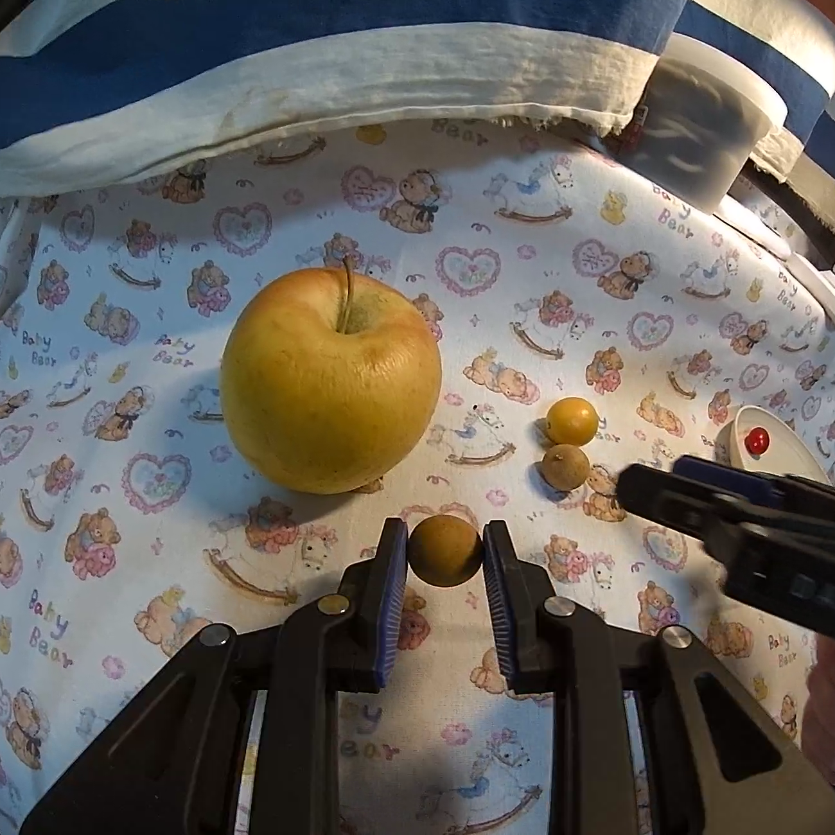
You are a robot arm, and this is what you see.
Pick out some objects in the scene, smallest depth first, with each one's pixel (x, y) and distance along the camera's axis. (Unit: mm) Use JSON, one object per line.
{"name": "yellow apple", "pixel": [311, 406], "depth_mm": 116}
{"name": "yellow cherry tomato", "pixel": [573, 421], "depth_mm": 203}
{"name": "red cherry tomato", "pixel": [757, 441], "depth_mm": 259}

